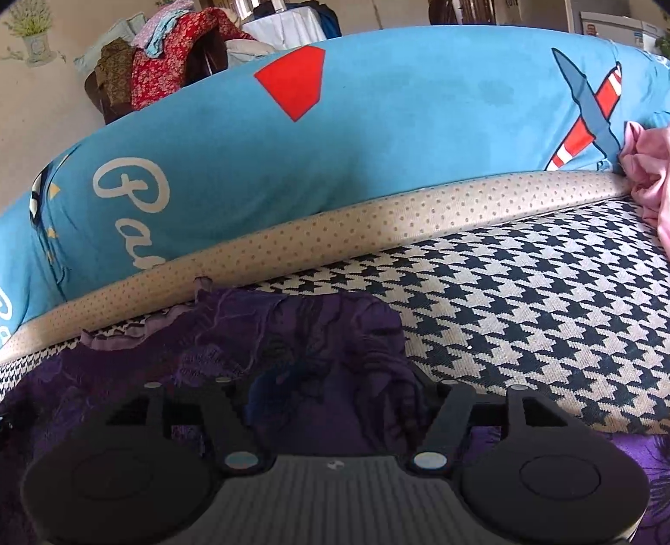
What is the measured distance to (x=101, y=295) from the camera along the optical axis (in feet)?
0.84

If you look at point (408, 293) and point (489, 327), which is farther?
point (408, 293)

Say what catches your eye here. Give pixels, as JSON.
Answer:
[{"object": "pink garment", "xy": [656, 185]}]

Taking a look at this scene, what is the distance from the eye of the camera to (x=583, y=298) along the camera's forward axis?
167mm

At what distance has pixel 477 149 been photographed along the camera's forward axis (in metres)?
0.24

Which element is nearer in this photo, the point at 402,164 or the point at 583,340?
the point at 583,340

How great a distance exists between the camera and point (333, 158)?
0.24 meters

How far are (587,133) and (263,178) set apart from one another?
326mm

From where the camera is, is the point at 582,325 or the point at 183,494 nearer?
the point at 183,494

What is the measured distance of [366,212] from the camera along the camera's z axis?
0.814 ft

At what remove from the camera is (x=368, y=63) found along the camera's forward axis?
21.8 cm

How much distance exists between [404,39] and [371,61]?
0.125 feet

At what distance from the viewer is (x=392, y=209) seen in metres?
0.25

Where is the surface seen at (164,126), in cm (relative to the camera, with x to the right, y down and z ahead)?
(-14.5, -12.7, 22.7)

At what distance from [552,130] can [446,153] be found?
0.12 m

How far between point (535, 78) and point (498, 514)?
32.9 centimetres

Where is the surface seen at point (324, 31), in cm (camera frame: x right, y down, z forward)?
(-4.9, -111.0, 117.6)

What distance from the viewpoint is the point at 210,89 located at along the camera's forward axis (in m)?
0.22
